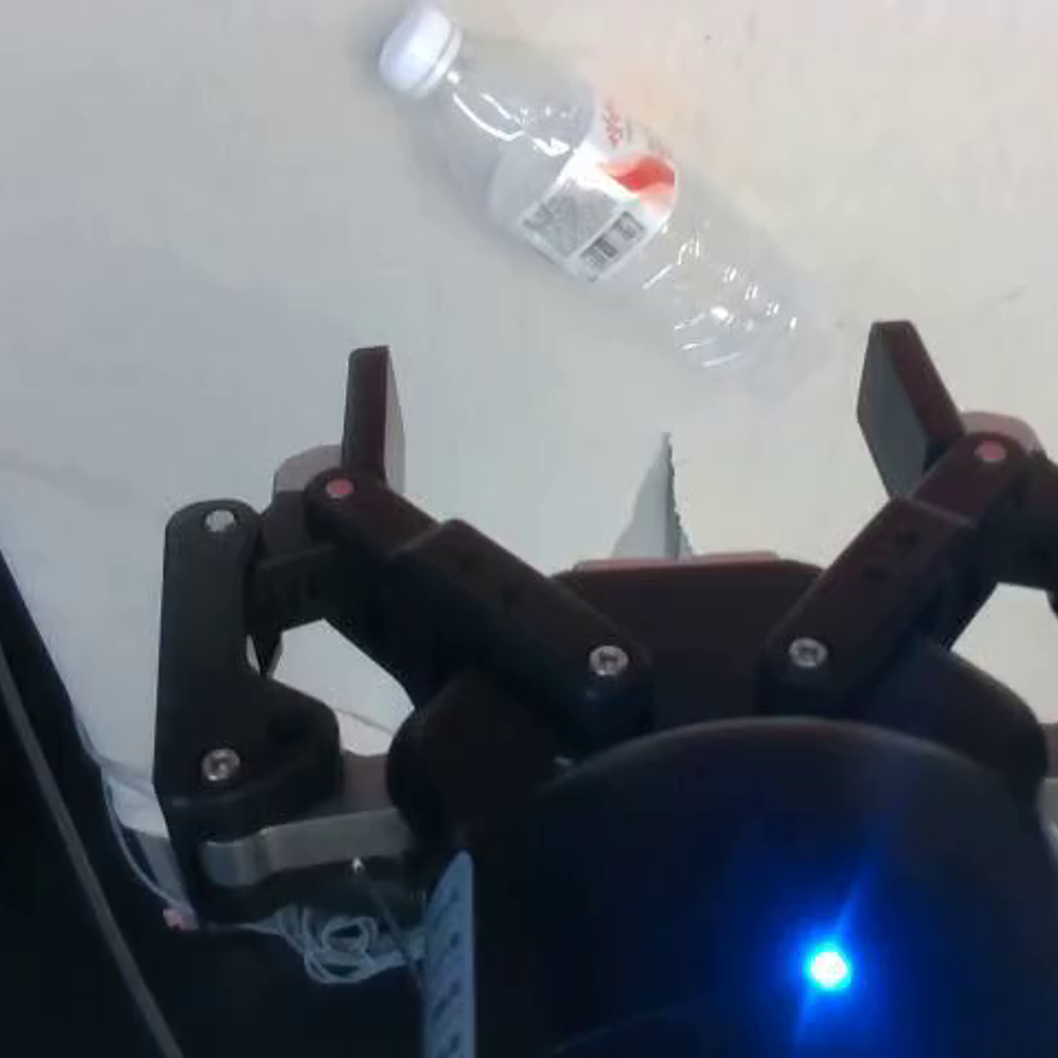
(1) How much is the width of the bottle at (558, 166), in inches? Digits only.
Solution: 2.4
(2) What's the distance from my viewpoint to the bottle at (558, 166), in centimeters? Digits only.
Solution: 51.7
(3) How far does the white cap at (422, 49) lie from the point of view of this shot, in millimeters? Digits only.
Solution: 551
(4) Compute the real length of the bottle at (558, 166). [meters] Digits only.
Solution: 0.205
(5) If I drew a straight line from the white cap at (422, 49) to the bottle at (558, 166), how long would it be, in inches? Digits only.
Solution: 3.4
